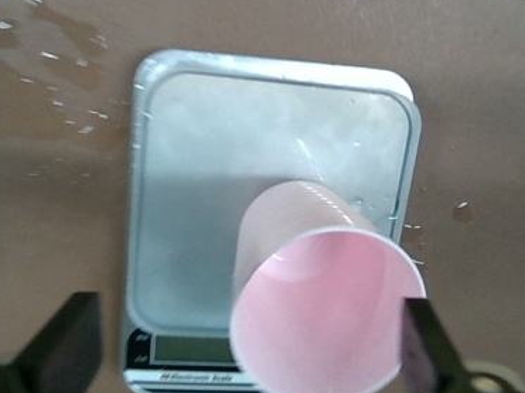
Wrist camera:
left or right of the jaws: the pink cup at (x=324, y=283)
right
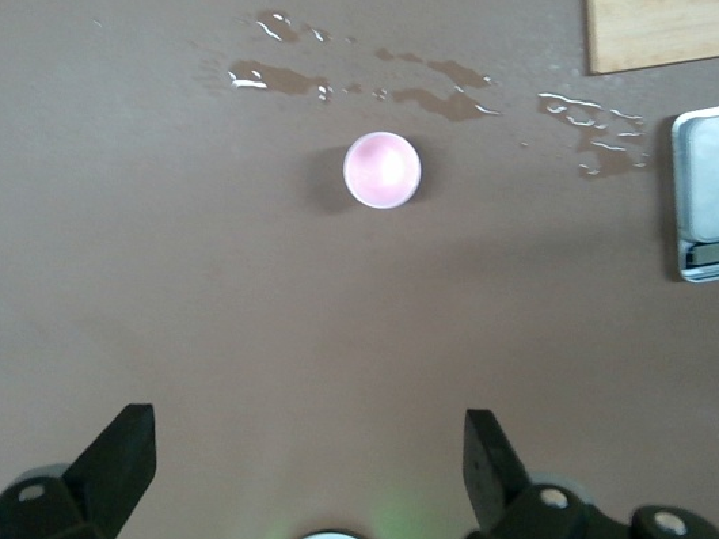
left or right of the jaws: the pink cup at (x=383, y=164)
right
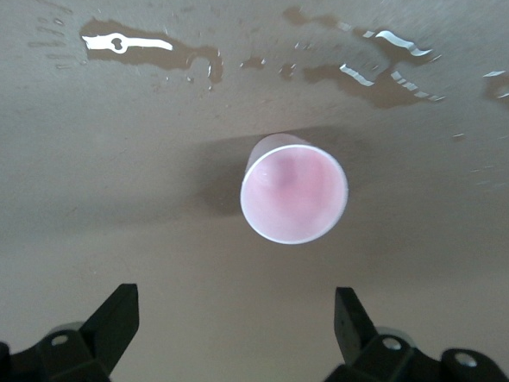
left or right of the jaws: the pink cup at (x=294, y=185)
right
